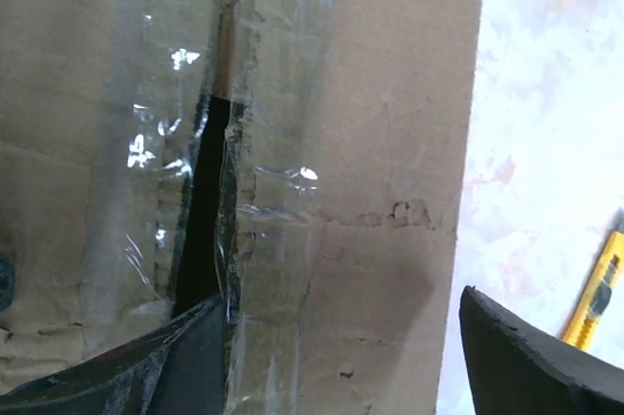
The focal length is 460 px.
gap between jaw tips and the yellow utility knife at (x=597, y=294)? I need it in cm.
Around 27.3 cm.

